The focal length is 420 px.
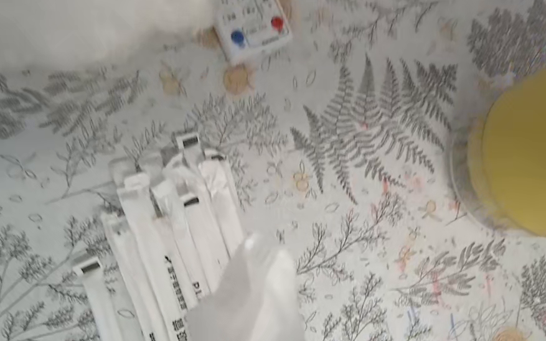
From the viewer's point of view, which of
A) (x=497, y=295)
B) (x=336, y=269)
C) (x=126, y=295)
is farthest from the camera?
(x=497, y=295)

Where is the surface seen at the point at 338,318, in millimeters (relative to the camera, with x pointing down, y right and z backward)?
(100, 48, -290)

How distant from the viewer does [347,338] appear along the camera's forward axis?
28.9 centimetres

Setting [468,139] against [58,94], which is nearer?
[58,94]

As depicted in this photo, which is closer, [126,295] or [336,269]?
[126,295]

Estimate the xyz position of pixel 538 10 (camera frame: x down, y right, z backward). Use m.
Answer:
(-0.134, 0.241, -0.377)

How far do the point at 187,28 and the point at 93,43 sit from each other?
0.168 ft

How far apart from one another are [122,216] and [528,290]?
0.317 meters

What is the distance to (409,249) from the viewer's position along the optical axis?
31.1 cm

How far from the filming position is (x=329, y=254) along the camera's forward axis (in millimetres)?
297

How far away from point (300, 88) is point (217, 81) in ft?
0.196

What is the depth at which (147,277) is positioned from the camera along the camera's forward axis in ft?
0.851

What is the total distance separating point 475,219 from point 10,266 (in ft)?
1.071

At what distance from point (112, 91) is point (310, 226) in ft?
0.513

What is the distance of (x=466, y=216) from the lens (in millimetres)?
327

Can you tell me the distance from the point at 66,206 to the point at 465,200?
288 mm

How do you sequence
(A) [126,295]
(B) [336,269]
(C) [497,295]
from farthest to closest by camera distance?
(C) [497,295] > (B) [336,269] > (A) [126,295]

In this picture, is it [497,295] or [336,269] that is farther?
[497,295]

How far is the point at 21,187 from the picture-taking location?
0.264 metres

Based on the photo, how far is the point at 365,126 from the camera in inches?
12.61

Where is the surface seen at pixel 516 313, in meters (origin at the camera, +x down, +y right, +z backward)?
(0.110, 0.199, -0.322)

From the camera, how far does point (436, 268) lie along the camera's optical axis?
0.313 metres

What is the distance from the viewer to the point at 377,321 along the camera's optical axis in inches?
11.66
